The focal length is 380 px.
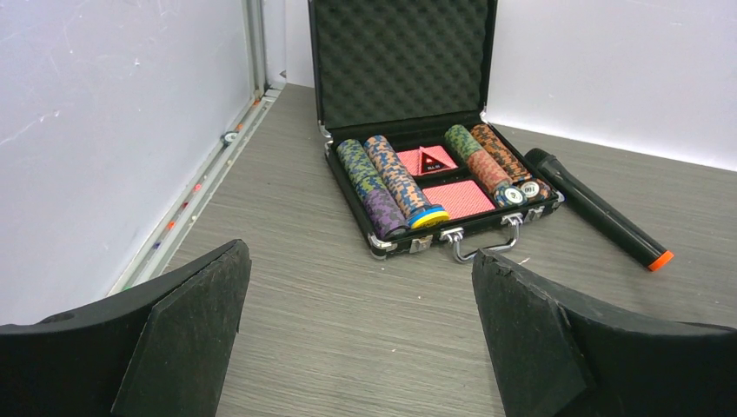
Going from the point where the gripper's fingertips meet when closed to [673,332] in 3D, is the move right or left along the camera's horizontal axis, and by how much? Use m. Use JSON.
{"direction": "right", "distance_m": 0.055}

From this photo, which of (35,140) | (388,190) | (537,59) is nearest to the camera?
(35,140)

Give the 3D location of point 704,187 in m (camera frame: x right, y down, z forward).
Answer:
(0.596, -0.040, 0.660)

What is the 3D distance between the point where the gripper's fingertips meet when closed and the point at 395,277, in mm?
311

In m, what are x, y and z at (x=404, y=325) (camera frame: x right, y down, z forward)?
(0.040, 0.127, 0.411)

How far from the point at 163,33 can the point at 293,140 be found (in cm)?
22.7

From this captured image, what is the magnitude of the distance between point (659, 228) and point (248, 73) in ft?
2.465

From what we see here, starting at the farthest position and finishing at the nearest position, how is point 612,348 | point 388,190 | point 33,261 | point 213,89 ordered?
point 213,89 > point 388,190 > point 33,261 > point 612,348

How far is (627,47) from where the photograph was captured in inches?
24.05

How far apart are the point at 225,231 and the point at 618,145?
733mm

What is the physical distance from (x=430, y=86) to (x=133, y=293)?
583 mm

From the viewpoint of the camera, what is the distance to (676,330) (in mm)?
64

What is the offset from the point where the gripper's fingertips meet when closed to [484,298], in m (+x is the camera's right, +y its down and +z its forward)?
(0.045, 0.013, -0.015)

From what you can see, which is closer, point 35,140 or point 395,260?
point 35,140

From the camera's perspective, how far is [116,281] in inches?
17.94

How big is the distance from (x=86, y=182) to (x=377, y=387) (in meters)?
0.357

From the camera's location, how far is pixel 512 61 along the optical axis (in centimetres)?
65.6

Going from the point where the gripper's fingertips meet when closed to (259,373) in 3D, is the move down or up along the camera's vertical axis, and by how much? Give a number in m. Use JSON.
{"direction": "down", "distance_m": 0.139}

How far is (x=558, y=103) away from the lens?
2.273 feet

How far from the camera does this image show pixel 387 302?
428 mm

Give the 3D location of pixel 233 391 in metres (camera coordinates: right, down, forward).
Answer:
(-0.125, 0.168, 0.345)

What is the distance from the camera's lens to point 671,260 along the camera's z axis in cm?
52.8

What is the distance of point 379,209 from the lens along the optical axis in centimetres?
46.5

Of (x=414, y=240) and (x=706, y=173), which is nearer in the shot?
(x=414, y=240)

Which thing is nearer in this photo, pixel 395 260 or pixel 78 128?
pixel 78 128

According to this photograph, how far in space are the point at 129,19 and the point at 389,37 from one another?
0.329 m

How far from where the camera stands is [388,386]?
365mm
